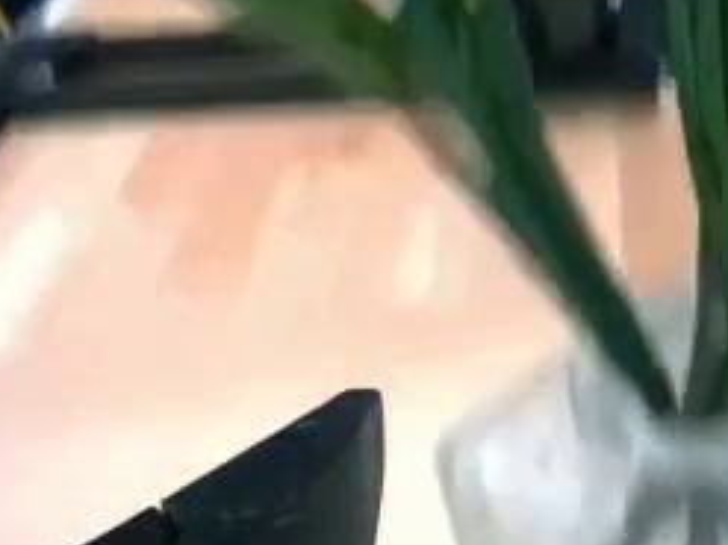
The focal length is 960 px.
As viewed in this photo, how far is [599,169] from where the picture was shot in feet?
1.680

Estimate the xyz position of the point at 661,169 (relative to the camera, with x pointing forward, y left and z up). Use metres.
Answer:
(0.503, -0.162, 0.056)

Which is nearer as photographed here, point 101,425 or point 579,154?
point 101,425

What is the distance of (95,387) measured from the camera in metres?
0.262

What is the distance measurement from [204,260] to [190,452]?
29.1cm

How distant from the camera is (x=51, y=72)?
67.1cm

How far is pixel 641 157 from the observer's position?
51.4 centimetres

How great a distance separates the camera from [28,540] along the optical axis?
0.230 meters

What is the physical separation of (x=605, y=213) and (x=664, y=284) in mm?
59

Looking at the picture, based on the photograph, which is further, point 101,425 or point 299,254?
point 299,254

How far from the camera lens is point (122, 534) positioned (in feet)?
0.243

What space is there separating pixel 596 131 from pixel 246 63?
0.782 ft

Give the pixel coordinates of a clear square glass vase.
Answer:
(649, 543)

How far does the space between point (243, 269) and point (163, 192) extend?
0.092 meters

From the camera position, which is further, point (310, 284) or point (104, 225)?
point (104, 225)

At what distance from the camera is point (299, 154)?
1.896 ft

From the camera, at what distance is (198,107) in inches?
24.90

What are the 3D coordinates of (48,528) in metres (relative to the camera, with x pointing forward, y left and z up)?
(0.232, 0.072, -0.059)
